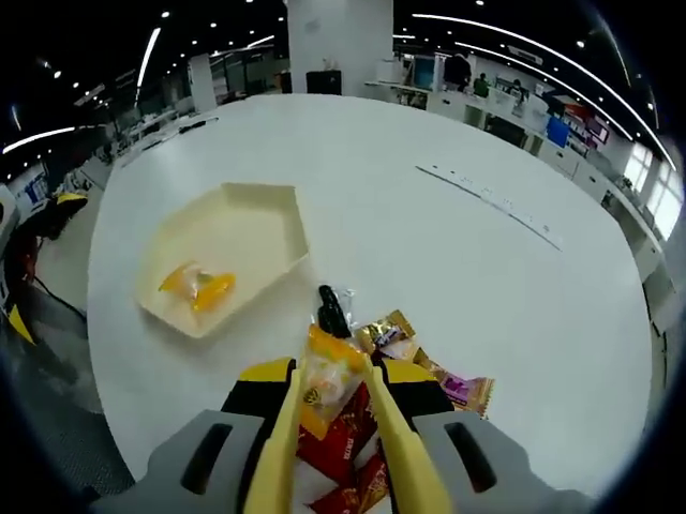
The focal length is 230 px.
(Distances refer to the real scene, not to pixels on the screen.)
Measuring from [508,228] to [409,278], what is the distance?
0.197 meters

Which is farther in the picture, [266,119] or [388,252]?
[266,119]

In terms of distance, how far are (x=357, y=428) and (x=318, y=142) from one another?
1.629ft

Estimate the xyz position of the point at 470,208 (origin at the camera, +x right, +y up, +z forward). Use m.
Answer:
(0.193, 0.079, 0.287)

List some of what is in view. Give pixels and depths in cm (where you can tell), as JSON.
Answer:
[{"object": "orange packet", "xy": [327, 375], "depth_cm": 13.7}, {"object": "cream hexagonal container", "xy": [220, 252], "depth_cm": 22.8}, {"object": "round white counter", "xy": [450, 257], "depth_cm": 22.5}, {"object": "white pillar", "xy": [327, 43]}]

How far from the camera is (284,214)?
0.849 ft

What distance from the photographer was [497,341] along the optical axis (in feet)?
0.521

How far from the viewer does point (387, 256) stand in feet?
0.746

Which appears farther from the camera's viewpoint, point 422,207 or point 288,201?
point 422,207

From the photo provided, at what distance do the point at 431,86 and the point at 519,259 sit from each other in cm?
219.6

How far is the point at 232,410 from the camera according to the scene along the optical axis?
0.191ft

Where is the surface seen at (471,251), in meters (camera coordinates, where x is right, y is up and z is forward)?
(0.153, 0.013, 0.231)

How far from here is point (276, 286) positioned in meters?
0.191

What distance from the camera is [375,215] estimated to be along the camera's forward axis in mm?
271

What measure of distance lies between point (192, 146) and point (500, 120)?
3215mm

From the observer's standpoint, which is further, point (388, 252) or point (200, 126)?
point (200, 126)

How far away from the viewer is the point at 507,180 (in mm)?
363

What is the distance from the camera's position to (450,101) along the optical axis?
1.515 meters
